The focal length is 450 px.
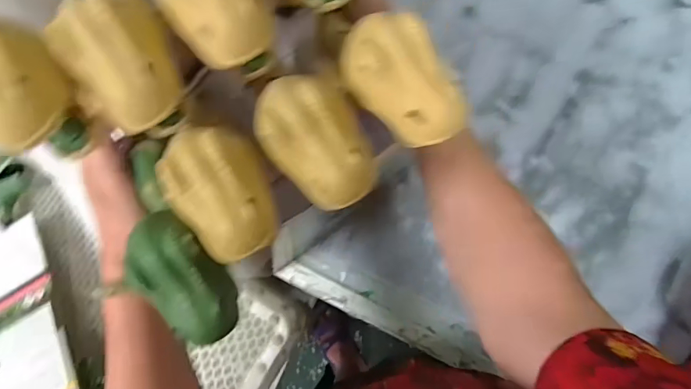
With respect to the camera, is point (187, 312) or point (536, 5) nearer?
point (187, 312)

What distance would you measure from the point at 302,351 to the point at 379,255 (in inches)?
27.63

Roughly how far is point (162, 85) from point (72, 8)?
0.050 m

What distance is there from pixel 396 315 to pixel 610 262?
0.256 metres

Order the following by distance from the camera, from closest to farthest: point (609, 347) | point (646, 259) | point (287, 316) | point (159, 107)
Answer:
1. point (159, 107)
2. point (609, 347)
3. point (646, 259)
4. point (287, 316)

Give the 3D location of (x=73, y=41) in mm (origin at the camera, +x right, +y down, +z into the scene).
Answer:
(-122, -69, 200)

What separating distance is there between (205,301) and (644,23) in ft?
2.014

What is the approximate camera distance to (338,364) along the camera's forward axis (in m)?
1.081

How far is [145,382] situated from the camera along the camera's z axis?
11.22 inches

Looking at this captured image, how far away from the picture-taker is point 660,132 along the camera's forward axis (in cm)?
52.9

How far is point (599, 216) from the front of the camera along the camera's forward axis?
525mm

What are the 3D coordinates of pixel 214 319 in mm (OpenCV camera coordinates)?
(-65, 62, 219)

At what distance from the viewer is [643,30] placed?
1.820 ft

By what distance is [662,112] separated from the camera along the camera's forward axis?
52.1 cm

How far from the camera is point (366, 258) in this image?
545mm

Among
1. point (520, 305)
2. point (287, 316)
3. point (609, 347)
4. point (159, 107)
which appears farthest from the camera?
point (287, 316)

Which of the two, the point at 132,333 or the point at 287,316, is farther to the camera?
the point at 287,316

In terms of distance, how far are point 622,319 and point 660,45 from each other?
33.7 cm

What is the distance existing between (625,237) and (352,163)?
0.455 meters

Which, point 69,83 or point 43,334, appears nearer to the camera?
point 69,83

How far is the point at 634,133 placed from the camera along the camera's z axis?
528 millimetres

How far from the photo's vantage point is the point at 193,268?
218mm

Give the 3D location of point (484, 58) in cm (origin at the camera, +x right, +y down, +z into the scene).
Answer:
(17.6, -17.3, 57.1)
